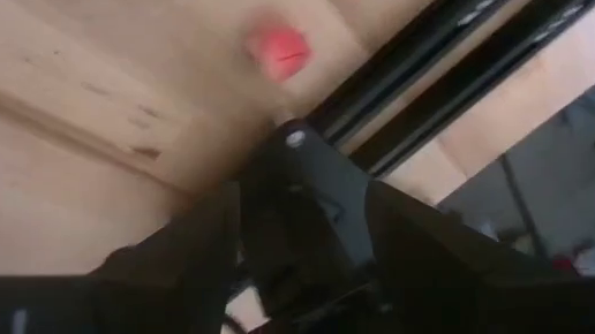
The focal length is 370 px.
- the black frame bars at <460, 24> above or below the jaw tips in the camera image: Above
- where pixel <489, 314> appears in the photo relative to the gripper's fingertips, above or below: Below
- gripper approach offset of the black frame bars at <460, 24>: 5 in
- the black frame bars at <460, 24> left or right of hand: Right
